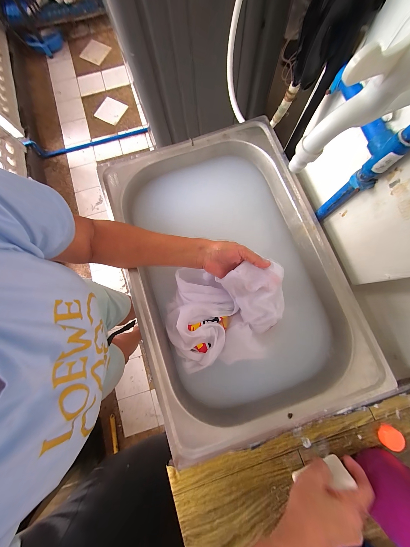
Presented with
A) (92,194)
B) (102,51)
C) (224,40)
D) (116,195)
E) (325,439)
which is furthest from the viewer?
(102,51)

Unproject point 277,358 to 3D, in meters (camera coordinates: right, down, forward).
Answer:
(0.183, 0.214, 0.466)

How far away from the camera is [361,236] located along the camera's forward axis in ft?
1.067

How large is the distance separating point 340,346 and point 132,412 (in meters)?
1.207

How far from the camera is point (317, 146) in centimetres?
16.1

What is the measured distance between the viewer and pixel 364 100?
13.4 centimetres

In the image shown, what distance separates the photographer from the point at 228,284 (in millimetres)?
356

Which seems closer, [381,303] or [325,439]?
[325,439]

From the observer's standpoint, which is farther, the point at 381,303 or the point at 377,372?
the point at 381,303

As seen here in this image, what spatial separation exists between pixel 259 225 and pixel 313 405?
39.2cm

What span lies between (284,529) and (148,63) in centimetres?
105.1

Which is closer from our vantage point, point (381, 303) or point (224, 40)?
point (381, 303)

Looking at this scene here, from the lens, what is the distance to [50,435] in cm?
16.6

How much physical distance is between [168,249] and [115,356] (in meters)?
0.475

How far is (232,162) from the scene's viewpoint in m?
0.425

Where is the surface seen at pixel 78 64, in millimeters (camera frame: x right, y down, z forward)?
(-1043, -1733, 1528)

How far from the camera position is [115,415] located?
3.532 feet

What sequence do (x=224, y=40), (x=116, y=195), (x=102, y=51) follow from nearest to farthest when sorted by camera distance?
(x=116, y=195), (x=224, y=40), (x=102, y=51)

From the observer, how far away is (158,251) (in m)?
0.331

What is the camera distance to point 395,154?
22.4cm

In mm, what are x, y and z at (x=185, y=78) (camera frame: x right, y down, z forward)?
(-67, -678, 642)

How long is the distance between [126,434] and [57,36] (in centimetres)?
297.8

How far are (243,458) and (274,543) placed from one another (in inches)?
3.95
